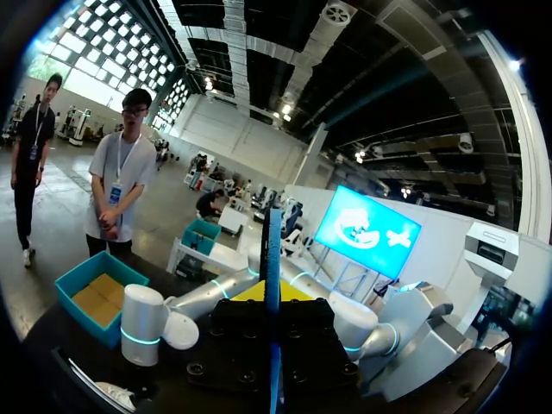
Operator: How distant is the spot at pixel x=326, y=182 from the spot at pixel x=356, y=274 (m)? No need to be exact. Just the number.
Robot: 5.7
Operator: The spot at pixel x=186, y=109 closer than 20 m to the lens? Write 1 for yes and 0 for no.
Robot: 1
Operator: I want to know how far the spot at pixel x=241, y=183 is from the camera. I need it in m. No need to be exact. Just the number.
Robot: 7.9
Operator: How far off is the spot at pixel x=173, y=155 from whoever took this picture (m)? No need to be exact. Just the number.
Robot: 7.7
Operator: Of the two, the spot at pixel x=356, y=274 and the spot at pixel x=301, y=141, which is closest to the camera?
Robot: spot at pixel x=356, y=274
